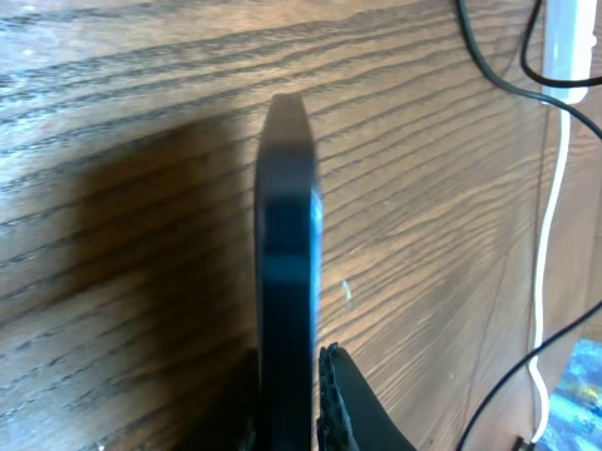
Of the two, the surface at (x=580, y=187) and the surface at (x=122, y=186), the farther is the surface at (x=580, y=187).
The range from the camera to the surface at (x=55, y=186) is 94 mm.
The surface at (x=568, y=352) has a depth from the camera of 741 mm.
The camera depth at the surface at (x=93, y=178) is 100 mm.
The surface at (x=75, y=233) is at a depth of 98 mm.
